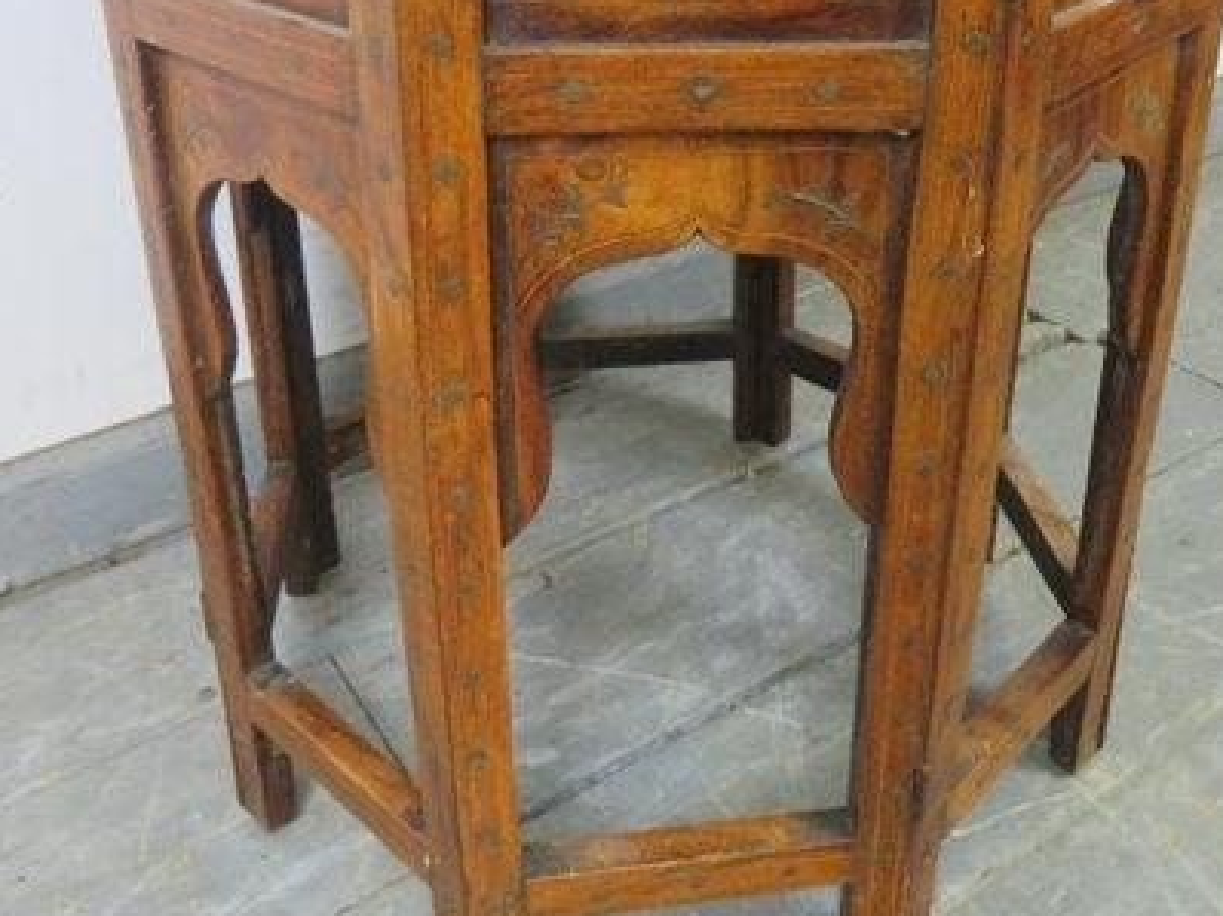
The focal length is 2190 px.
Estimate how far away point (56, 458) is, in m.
1.500
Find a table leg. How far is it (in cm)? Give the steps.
Pixel: (1126, 393)
Endpoints: (1077, 767), (1169, 68)
Span in the image = √((1169 - 1077)² + (767 - 68)²) = 705 px
Physical span ≈ 38.9 cm
Distance = focal length · physical span / span in the image = 2190 · 38.9 / 705 = 120.8 cm
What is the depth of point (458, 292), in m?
0.956
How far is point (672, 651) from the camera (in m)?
1.442
